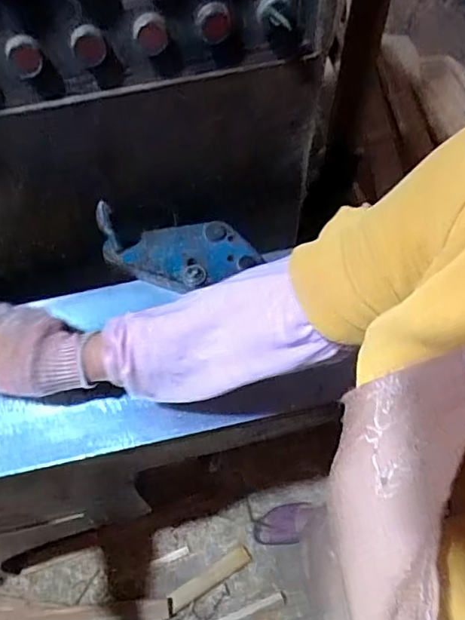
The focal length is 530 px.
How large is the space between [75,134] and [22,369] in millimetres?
244

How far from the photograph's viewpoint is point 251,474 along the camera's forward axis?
1.28 metres

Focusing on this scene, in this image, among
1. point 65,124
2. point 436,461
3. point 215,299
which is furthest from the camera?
point 65,124

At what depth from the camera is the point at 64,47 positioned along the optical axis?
484 millimetres

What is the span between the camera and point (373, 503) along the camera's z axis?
0.27 metres

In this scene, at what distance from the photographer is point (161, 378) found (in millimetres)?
511

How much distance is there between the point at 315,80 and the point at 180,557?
105.4 centimetres

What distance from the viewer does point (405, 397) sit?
0.904ft

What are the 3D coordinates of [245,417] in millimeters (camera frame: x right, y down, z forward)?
(14, 123, 589)

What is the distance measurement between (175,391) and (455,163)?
1.052 feet

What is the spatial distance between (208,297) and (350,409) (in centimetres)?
18.5

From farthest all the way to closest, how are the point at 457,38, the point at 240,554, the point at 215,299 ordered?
the point at 457,38, the point at 240,554, the point at 215,299

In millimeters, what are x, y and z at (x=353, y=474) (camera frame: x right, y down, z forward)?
(68, 94, 295)

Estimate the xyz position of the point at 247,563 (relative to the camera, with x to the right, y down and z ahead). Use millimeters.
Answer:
(35, 606, 1208)

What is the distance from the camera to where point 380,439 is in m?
0.28

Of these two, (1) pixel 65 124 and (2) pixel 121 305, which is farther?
(2) pixel 121 305

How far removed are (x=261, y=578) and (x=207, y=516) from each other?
19.2 cm

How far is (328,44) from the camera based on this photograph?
0.55 m

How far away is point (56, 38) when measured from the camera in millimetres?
477

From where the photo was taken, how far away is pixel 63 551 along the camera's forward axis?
3.888 feet

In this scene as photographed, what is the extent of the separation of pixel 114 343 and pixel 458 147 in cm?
34.6

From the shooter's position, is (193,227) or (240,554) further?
(240,554)

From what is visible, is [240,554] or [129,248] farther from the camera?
[240,554]
